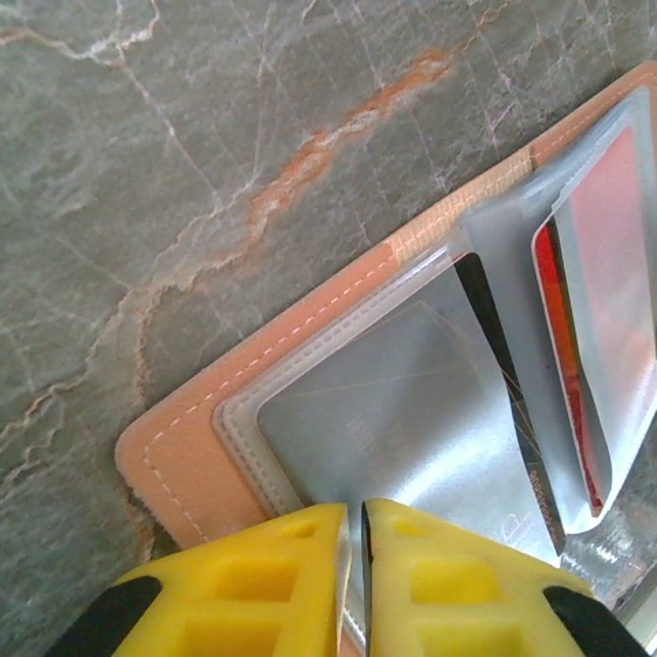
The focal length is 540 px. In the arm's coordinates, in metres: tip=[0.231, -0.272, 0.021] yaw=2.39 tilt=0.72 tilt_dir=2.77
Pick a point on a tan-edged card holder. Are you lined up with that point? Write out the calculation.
Tan-edged card holder: pixel (189, 457)
Going straight down, the gripper lands at: (311, 503)
Error right in the picture ≈ -0.023 m
Error up in the picture ≈ 0.018 m
Picture right, in the arm's axes = (cos(yaw), sin(yaw)) = (cos(2.39), sin(2.39)) = (-0.731, 0.683)
Picture up, in the arm's axes = (-sin(yaw), cos(yaw)) = (-0.683, -0.731)
Move = error right · picture right + error up · picture up = -0.023 · (-0.731, 0.683) + 0.018 · (-0.683, -0.731) = (0.005, -0.029) m
Target = tip + move = (0.231, -0.272) + (0.005, -0.029) = (0.236, -0.301) m
Distance to move = √(0.005² + (-0.029)²) = 0.029 m
Lined up (within 0.02 m)? 0.029 ≥ 0.02, so no
